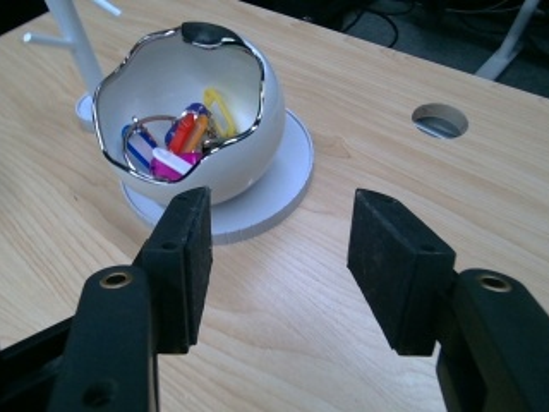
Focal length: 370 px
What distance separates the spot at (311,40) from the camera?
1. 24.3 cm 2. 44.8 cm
2
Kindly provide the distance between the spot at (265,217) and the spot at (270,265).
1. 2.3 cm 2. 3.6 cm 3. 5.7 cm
2
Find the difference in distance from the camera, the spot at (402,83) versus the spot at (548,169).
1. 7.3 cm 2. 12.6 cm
1
